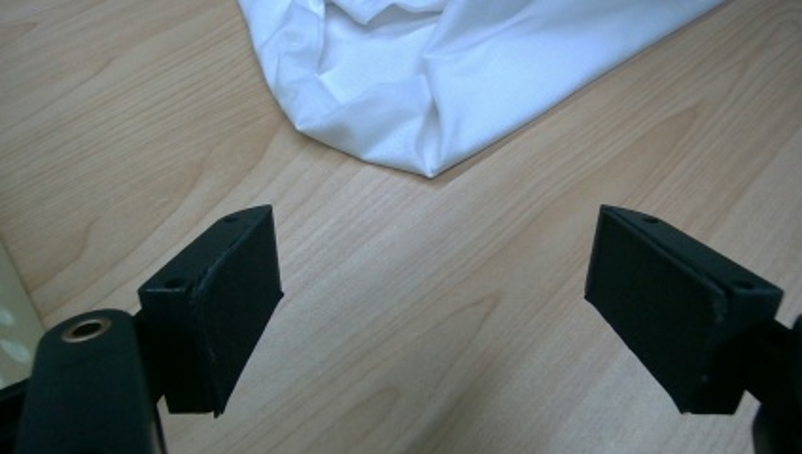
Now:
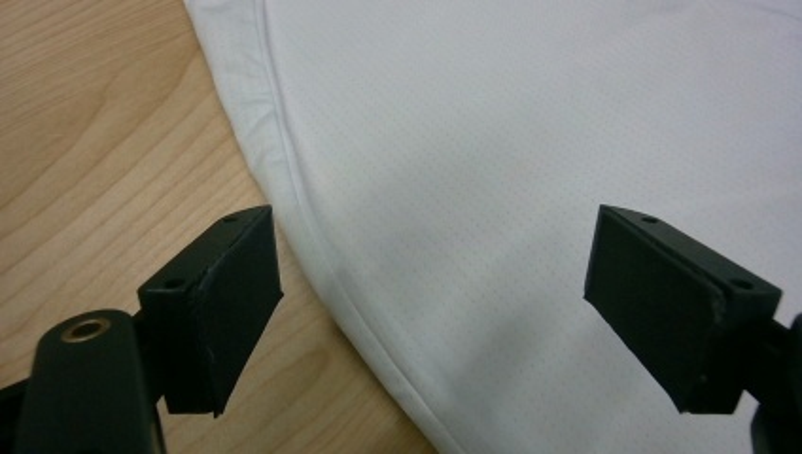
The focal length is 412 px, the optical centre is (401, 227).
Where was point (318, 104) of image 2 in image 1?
[381, 172]
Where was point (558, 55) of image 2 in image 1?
[587, 128]
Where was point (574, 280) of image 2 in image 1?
hidden
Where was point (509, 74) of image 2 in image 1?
[544, 145]
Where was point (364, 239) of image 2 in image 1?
[425, 288]
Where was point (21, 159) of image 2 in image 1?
[136, 220]
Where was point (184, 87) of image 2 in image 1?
[267, 159]
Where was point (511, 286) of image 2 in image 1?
[558, 331]
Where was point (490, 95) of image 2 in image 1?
[529, 163]
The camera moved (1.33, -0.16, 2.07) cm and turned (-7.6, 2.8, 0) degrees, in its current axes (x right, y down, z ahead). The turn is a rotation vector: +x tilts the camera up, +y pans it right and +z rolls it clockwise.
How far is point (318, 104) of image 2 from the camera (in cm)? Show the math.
Match in image 1: (381, 172)
Lens distortion: small
Without the rotation = (381, 172) rotated by (7.6, -2.8, 0) degrees = (360, 115)
Shift in x = 360 - 318 = 42 px
Pixels from centre = 360 - 401 = -41 px
Depth = (focal length · move right - pixels from centre · move ahead) / shift = (412 · 1.33 - (-41) · 2.07) / 42 = (547.96 - (-84.87)) / 42 = 632.83 / 42 = 15.1 cm
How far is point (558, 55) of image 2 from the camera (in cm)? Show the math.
Match in image 1: (587, 128)
Lens distortion: small
Without the rotation = (587, 128) rotated by (7.6, -2.8, 0) degrees = (570, 71)
Shift in y = 71 - 55 = 16 px
Pixels from centre = 71 - 227 = -156 px
Depth = (focal length · move down - pixels from centre · move ahead) / shift = (412 · (-0.16) - (-156) · 2.07) / 16 = (-65.92 - (-322.92)) / 16 = 257 / 16 = 16.1 cm
